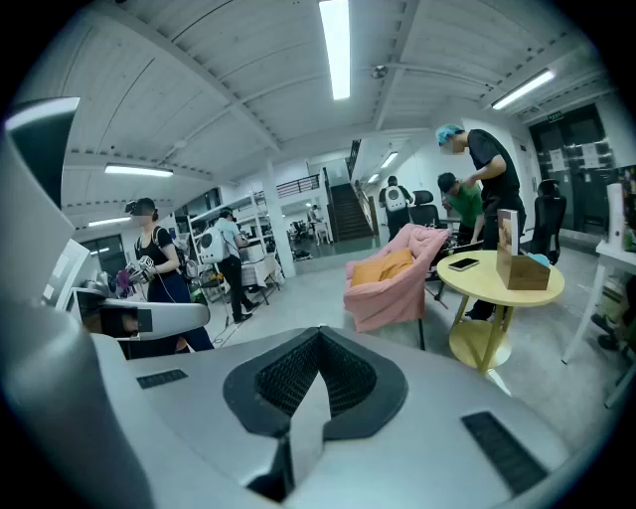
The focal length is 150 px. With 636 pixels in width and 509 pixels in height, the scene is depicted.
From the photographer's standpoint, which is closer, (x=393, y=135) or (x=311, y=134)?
(x=311, y=134)

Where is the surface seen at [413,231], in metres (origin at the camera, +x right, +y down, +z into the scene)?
(0.745, -0.172, 1.067)

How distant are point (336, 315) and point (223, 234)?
1.612m

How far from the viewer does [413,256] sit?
1.016 meters

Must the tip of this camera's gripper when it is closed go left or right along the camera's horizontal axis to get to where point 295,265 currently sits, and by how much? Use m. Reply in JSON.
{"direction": "left", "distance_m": 0.520}

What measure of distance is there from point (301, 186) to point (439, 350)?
858.7cm

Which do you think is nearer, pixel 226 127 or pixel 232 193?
pixel 226 127

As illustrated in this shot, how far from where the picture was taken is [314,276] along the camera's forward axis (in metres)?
2.957

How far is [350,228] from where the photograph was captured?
5190mm

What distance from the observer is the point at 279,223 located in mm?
3044

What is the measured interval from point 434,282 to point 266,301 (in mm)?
2342

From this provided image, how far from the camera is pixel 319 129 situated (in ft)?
8.133

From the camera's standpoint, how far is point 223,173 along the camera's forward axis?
9.730 feet

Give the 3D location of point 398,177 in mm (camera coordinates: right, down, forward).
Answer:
(2629, -2493, 4330)

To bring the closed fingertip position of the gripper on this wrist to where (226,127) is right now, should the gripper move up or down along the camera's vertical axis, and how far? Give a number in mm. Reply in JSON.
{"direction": "up", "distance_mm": 1994}

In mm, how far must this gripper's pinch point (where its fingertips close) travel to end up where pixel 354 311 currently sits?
919

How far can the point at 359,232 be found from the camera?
5.006 metres

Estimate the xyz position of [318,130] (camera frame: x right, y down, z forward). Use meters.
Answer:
(-0.015, -2.419, 2.500)

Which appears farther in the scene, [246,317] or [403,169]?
[403,169]

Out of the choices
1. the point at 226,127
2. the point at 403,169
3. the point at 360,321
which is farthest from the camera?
the point at 403,169

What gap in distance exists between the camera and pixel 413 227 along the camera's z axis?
1124 mm

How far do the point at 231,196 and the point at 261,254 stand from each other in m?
7.101

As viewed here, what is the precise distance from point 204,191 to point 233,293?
11.230 feet

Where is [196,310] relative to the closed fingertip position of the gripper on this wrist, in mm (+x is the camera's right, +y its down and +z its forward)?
(-120, 7, 18)

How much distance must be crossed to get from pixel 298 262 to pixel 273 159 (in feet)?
7.617

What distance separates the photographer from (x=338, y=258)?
3.151m

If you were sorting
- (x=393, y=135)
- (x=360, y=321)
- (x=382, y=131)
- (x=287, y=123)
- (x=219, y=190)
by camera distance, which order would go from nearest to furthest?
(x=360, y=321) < (x=287, y=123) < (x=382, y=131) < (x=393, y=135) < (x=219, y=190)
